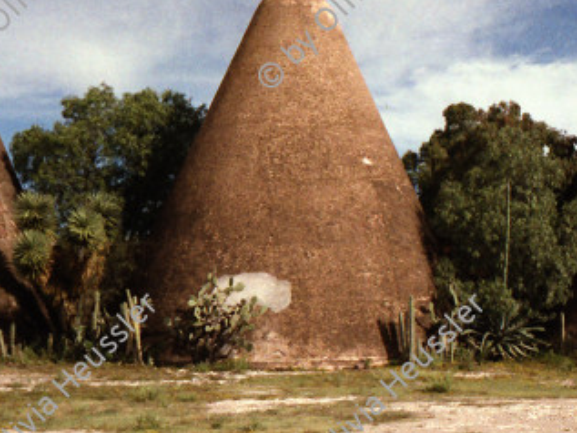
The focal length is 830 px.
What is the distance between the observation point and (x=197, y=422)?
11.5 m

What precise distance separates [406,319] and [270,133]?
6114mm

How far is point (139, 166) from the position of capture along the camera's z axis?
28.1 meters

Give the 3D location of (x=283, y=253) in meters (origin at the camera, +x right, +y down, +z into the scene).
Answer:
(-0.12, 0.92, 20.71)

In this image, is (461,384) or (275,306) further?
(275,306)

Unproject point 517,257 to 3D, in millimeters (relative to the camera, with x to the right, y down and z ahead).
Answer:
(5902, 1061, 20996)

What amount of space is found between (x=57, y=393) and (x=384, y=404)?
18.6 feet

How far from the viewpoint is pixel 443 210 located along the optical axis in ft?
71.3

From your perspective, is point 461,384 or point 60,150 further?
point 60,150

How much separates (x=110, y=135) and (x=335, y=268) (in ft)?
35.4

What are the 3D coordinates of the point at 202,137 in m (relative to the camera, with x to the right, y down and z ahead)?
(-2.38, -2.23, 23.64)

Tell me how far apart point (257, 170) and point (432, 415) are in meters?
11.3

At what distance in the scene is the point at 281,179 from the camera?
21.6 meters

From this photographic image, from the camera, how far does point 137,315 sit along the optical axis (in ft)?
66.5

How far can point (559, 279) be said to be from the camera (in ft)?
68.6

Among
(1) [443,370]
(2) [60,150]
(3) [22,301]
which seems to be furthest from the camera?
(2) [60,150]

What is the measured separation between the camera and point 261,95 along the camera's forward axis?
75.3ft

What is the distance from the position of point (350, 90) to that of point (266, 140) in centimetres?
309

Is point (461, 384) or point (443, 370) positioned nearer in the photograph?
point (461, 384)

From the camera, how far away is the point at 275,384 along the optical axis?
54.0ft

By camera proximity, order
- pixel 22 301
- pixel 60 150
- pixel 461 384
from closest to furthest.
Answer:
pixel 461 384
pixel 22 301
pixel 60 150

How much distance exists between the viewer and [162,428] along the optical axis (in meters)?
11.1

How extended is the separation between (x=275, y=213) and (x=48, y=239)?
546 centimetres
